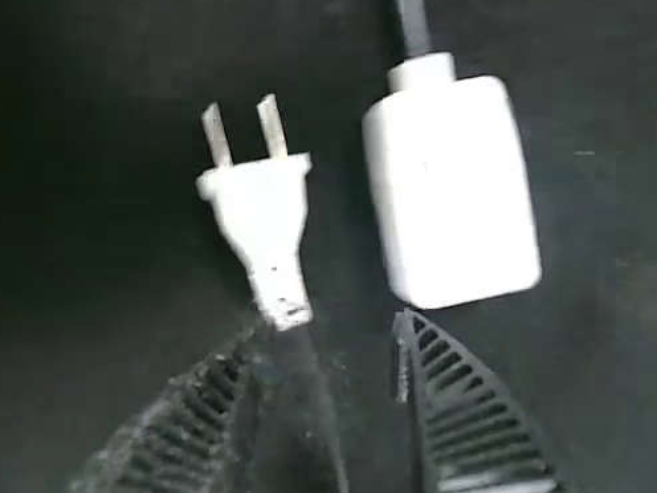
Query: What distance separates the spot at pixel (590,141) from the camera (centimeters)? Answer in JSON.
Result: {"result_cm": 15.7}
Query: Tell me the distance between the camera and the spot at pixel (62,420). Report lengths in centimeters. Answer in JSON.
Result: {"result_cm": 14.1}
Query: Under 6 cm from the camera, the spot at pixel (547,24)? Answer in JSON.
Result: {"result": false}
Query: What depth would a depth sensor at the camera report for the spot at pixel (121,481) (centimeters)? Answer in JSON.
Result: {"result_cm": 8.4}
